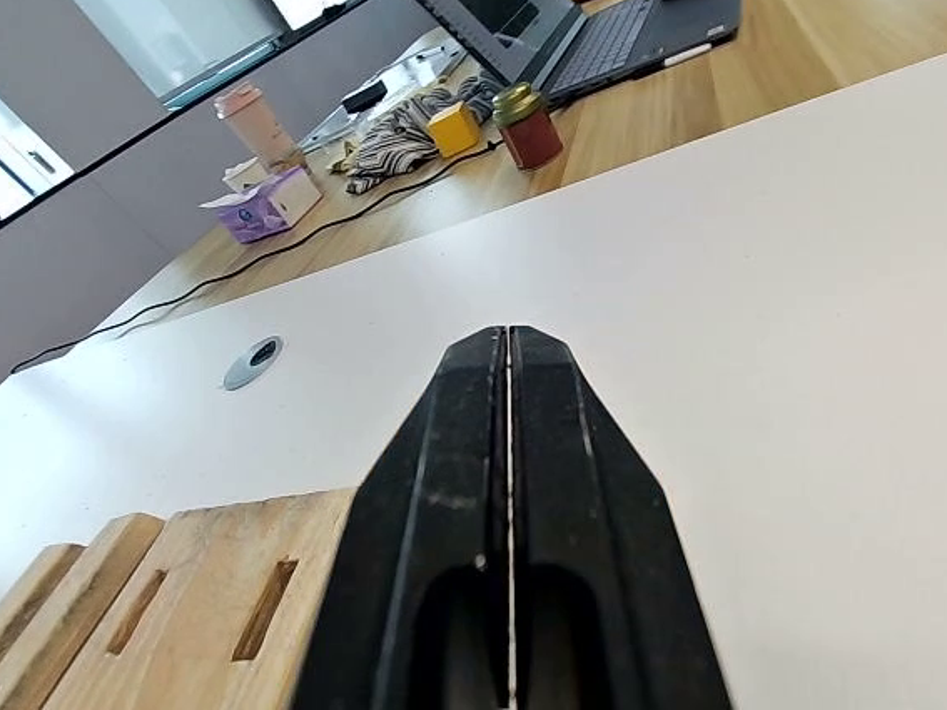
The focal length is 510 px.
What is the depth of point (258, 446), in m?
0.36
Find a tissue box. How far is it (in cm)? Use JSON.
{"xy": [258, 207], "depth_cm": 78.0}
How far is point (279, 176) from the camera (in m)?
0.81
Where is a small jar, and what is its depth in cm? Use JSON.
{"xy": [526, 131], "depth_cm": 50.3}
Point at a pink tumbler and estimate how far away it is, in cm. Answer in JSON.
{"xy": [259, 127], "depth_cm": 99.5}
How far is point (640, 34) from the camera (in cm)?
65.5
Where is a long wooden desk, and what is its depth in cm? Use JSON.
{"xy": [824, 25], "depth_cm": 45.3}
